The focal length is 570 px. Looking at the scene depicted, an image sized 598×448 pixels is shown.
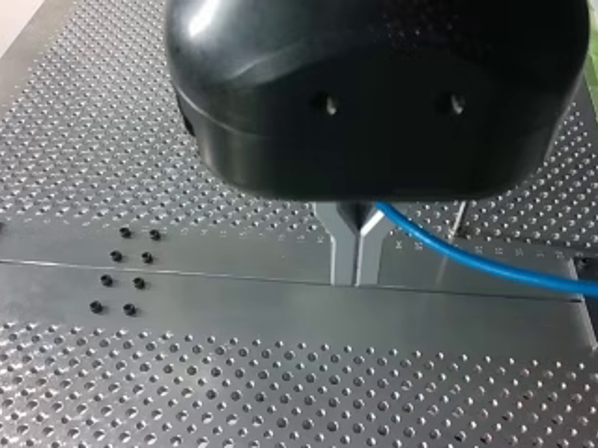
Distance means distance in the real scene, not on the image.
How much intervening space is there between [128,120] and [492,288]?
1.527 ft

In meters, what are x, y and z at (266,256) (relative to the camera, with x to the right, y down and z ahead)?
(-0.032, 0.032, 0.560)

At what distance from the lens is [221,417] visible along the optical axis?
0.45m

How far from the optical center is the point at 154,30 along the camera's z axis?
0.84 m

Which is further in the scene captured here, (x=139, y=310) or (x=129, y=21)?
(x=129, y=21)

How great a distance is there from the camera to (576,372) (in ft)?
1.56

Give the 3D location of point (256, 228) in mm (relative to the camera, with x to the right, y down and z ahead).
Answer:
(-43, 5, 585)

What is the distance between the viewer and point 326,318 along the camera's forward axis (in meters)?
0.51

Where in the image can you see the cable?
(518, 275)

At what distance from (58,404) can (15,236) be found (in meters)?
0.20

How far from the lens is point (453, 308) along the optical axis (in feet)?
1.70

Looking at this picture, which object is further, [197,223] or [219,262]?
[197,223]

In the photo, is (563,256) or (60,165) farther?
(60,165)

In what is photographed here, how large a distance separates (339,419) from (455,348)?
122 millimetres

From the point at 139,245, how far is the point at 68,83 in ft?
1.01

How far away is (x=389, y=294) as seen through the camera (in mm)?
530

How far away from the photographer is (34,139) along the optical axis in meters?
0.68

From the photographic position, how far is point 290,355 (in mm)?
490
